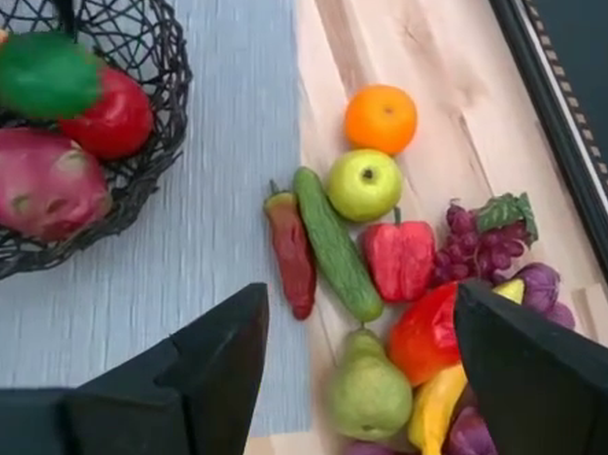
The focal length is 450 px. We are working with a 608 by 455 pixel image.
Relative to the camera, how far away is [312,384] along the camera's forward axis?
1.407 ft

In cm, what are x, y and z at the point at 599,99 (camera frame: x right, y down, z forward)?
(106.9, -46.5, 157.0)

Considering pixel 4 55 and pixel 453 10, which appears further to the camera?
pixel 453 10

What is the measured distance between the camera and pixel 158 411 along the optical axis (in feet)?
0.175

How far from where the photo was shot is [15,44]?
0.343 metres

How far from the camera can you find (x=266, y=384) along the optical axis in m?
0.425

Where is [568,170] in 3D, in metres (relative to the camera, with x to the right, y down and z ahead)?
(0.306, -0.066, 0.504)

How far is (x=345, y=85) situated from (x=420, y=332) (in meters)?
0.288

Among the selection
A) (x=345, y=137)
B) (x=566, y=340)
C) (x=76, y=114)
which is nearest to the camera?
(x=566, y=340)

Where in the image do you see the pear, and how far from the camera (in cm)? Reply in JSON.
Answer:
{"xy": [369, 387], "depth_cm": 36.6}

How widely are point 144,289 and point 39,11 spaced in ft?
1.058

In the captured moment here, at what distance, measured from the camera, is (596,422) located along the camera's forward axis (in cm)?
5.7

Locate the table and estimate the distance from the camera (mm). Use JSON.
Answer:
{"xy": [427, 39], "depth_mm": 538}

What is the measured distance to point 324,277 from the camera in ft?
1.488

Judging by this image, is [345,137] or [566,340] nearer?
[566,340]

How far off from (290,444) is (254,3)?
1.582 ft

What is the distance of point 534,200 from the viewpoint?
50.0 cm

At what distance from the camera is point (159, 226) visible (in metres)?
0.451

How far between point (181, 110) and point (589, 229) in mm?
454
